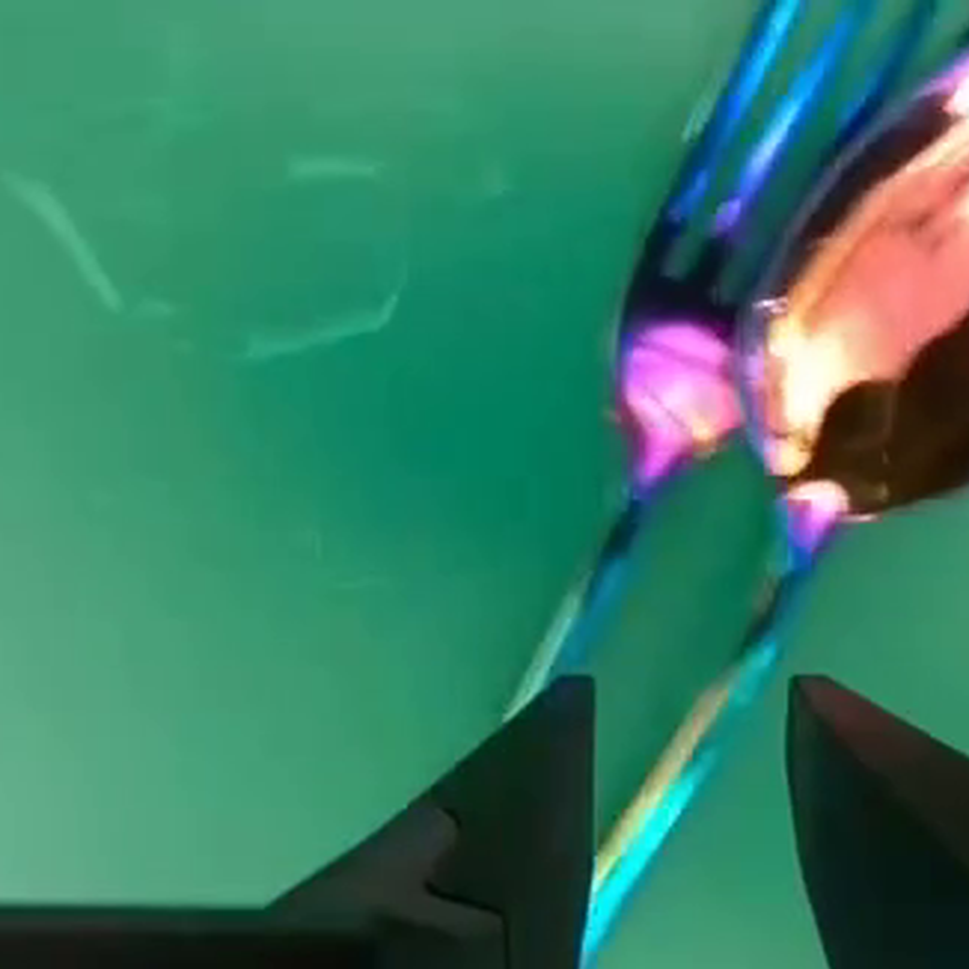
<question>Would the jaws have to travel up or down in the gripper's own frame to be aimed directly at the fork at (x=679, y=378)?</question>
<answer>The gripper should go up.</answer>
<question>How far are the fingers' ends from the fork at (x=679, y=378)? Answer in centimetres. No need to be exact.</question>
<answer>It measures 4 centimetres.</answer>
